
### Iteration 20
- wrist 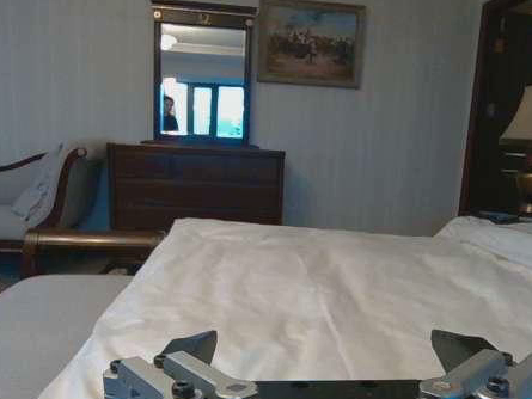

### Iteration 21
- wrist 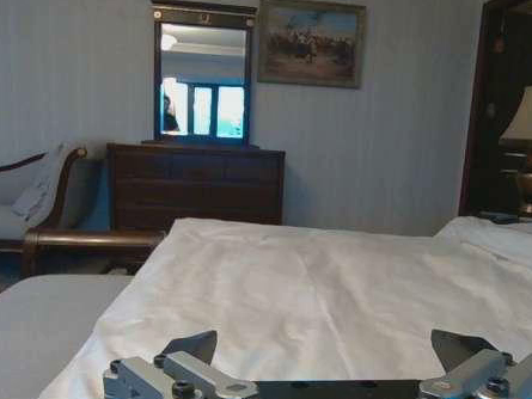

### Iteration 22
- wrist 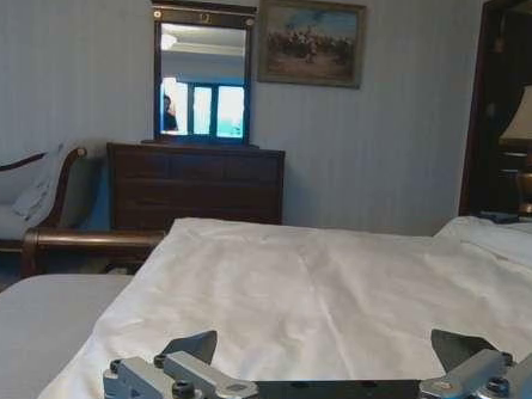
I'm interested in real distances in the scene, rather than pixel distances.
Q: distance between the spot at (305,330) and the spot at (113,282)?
0.99 m
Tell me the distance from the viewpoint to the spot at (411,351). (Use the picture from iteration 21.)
0.73 m
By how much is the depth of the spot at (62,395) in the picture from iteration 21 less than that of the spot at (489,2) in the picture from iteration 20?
2.98 m
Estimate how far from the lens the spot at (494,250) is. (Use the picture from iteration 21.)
1.53 m
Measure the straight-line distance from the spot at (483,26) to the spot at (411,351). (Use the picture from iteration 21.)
3.62 m
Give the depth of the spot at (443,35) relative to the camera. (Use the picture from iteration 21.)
3.71 m
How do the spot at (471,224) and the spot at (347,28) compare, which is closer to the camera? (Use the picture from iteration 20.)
The spot at (471,224)
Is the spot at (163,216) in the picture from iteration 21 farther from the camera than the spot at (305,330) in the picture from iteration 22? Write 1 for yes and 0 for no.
1
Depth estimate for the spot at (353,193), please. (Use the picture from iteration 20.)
3.80 m
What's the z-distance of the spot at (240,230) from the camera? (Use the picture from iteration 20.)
1.62 m
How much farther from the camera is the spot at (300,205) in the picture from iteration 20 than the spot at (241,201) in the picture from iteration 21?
0.53 m
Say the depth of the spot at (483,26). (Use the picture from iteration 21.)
3.64 m
